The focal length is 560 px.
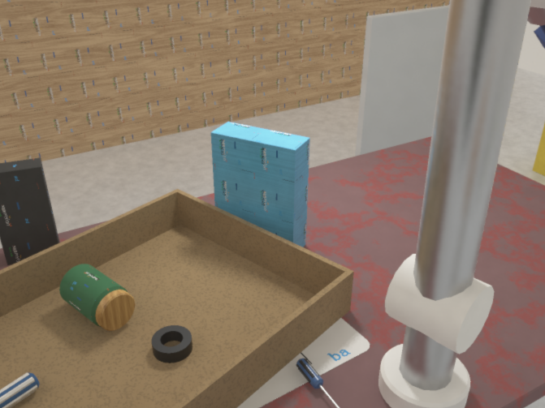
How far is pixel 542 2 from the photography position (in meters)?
0.62

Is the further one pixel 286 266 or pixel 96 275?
pixel 286 266

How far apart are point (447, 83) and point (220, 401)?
441mm

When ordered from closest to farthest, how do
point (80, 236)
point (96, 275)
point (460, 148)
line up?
point (460, 148) < point (96, 275) < point (80, 236)

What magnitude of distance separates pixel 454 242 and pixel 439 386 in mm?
216

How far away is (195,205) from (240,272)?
6.48 inches

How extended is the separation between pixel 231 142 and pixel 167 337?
1.099 ft

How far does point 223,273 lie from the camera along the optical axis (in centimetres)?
95.0

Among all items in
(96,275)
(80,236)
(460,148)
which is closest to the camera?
(460,148)

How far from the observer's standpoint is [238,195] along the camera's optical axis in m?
0.98

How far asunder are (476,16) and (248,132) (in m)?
0.53

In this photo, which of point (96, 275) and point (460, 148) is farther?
point (96, 275)

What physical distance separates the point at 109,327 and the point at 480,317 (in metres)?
0.50

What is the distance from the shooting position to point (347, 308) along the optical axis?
33.98 inches

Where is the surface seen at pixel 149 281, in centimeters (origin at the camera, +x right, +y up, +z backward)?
(-20.5, -12.9, -93.1)

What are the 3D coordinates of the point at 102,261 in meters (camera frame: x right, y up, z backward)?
(-0.295, -0.100, -0.970)

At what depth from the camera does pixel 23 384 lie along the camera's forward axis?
70.4 cm

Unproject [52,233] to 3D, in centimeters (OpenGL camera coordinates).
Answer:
(-38.5, -5.1, -97.4)

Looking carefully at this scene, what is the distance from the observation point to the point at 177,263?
3.203 feet

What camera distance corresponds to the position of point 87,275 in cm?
83.5

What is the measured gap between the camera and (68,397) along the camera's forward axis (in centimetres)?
71.6

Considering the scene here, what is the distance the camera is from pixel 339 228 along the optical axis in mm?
1084

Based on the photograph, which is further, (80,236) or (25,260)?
(80,236)
